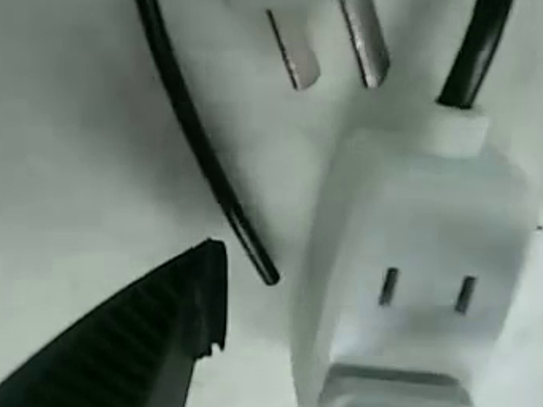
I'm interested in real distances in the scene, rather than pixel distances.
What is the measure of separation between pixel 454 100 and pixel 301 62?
26 mm

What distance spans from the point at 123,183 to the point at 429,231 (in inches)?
2.20

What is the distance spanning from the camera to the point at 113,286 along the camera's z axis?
14.1 cm

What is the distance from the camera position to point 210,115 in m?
0.128

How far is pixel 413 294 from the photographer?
123 millimetres

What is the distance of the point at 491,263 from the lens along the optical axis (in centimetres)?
12.2

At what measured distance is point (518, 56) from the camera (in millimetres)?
122

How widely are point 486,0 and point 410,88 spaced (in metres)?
0.020

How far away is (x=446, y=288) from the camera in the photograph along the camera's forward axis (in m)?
0.123

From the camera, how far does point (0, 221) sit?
0.445 feet

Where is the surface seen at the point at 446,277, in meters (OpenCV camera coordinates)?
(0.030, 0.013, 0.122)

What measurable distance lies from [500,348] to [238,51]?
3.22 inches

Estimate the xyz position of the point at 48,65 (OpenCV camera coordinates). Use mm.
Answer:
(-38, -24, 123)

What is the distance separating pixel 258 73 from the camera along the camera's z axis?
12.4cm

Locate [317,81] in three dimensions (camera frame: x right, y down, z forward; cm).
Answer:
(0.8, -2.1, 12.5)

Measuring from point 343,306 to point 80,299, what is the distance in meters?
0.053

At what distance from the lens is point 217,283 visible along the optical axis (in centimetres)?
12.4
